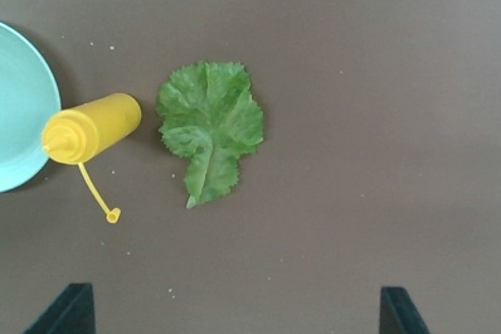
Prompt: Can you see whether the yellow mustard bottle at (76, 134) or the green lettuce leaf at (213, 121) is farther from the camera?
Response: The green lettuce leaf.

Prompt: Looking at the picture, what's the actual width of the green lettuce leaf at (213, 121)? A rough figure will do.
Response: 11 centimetres.

